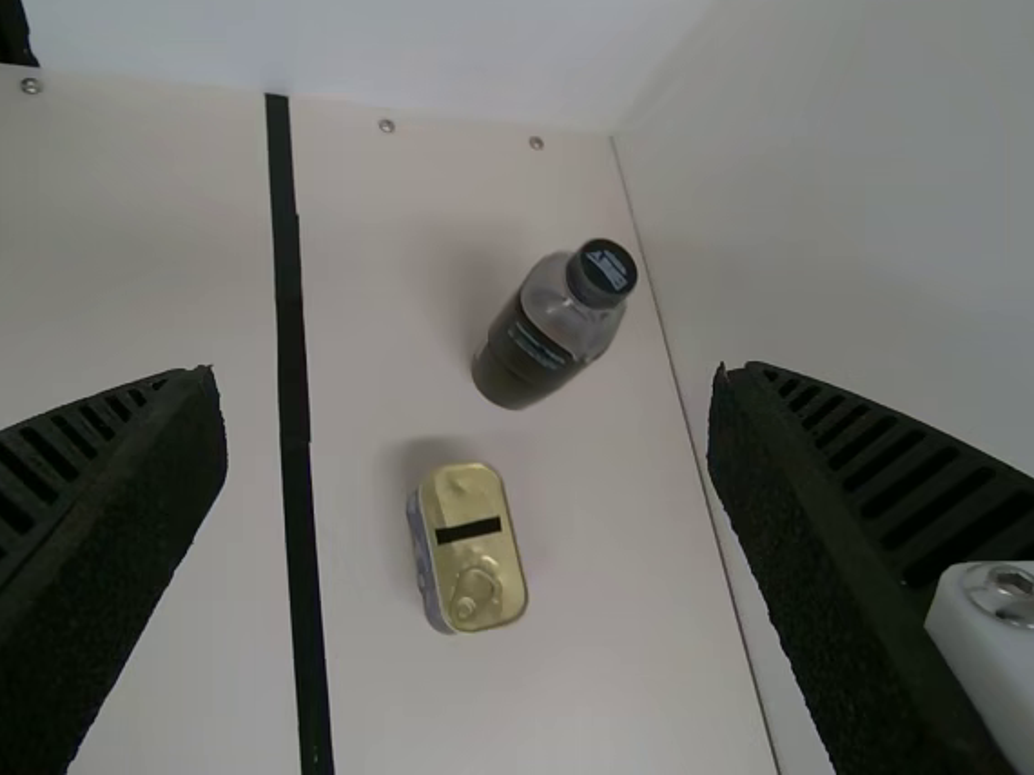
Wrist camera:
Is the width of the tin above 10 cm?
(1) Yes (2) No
2
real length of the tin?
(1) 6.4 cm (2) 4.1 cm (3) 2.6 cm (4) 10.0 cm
4
